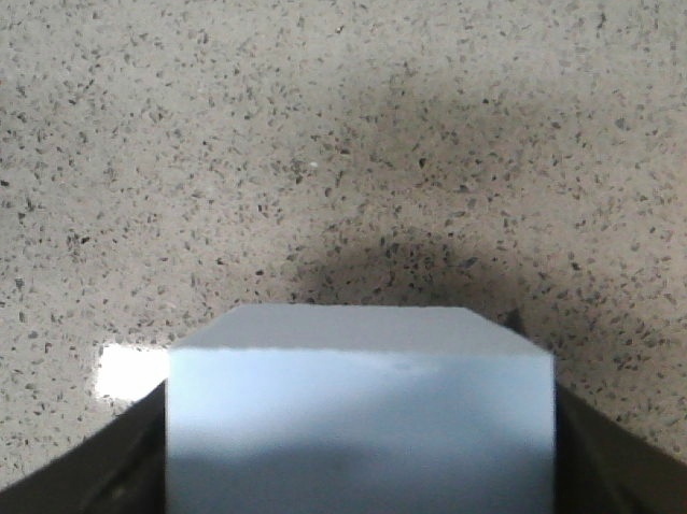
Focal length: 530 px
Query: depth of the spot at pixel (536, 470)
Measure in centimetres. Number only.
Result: 7.8
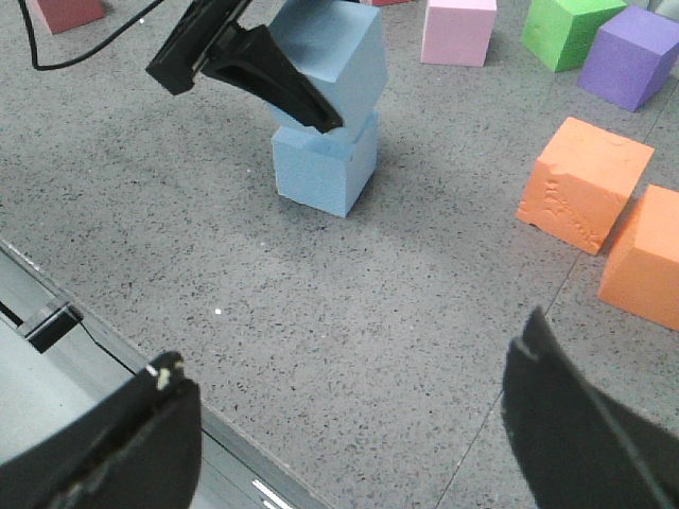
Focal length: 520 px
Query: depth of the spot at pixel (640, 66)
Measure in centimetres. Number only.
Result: 45.6
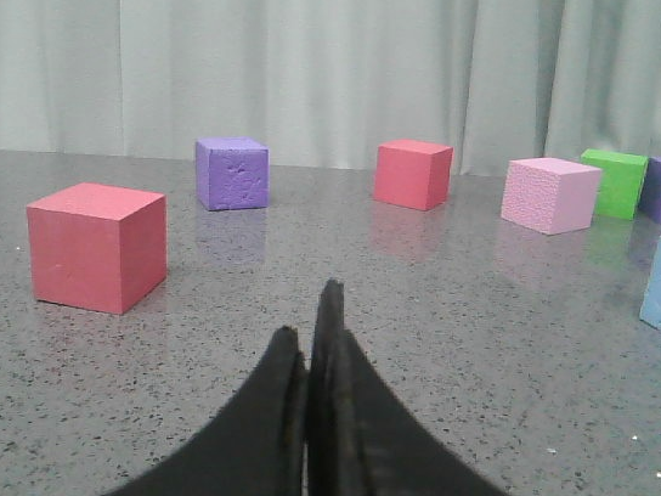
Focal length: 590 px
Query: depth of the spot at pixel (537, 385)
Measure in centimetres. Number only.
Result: 32.0
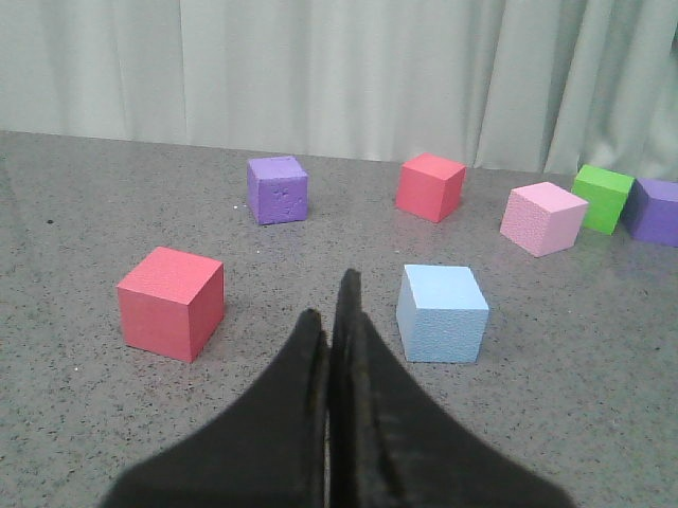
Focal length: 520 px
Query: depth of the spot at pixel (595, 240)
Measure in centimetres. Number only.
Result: 64.3
